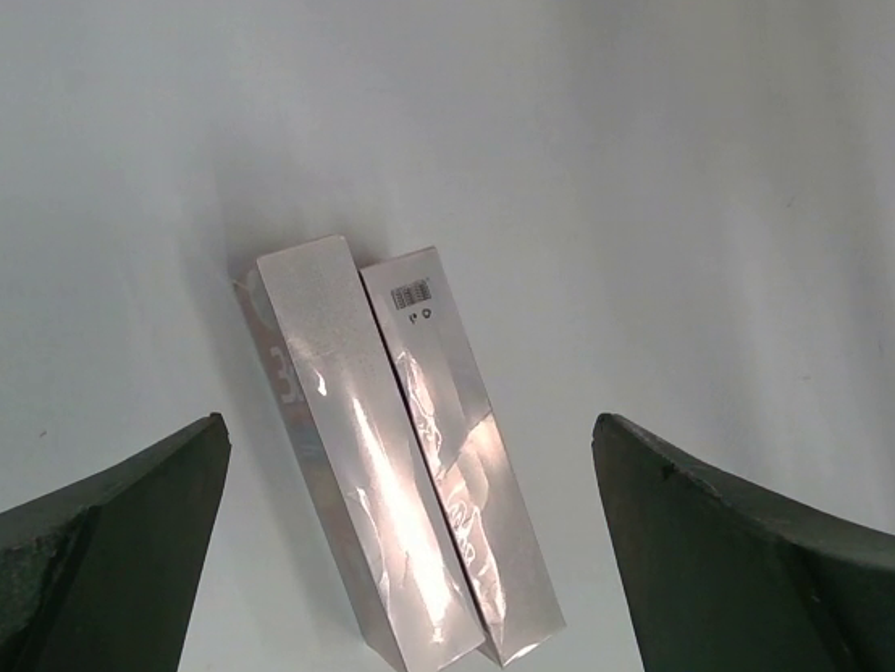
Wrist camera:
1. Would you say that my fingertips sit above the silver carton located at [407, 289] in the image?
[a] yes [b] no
b
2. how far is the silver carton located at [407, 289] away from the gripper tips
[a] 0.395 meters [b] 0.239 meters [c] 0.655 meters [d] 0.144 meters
d
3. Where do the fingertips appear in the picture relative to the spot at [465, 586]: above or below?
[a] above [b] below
a
